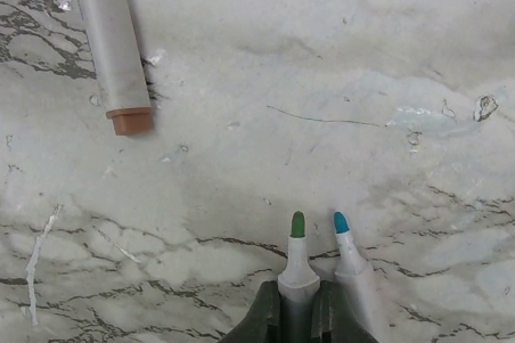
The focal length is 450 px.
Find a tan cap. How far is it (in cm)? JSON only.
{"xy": [129, 120], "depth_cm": 12.8}
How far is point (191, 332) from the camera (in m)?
0.154
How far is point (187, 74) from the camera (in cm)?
13.5
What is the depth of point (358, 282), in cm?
15.0
